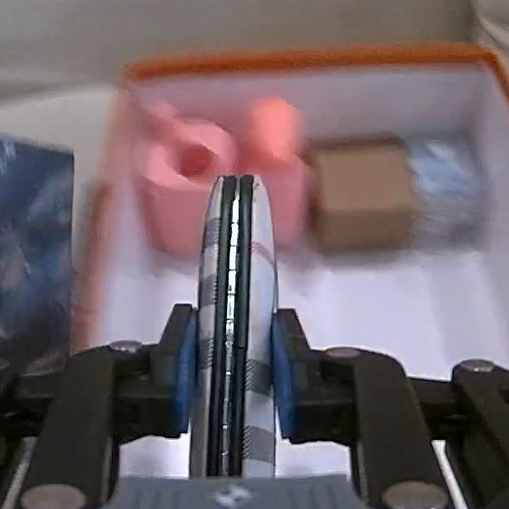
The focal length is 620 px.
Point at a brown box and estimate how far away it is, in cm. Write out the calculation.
Location: (363, 205)
Edges: (360, 142), (366, 249)
Span in the image = √((366 - 360)² + (249 - 142)²) = 107 px
True span ≈ 6.6 cm
Depth = focal length · true span / span in the image = 620 · 6.6 / 107 = 38.2 cm
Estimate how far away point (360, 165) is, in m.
0.365
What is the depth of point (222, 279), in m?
0.136
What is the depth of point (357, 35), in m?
0.493
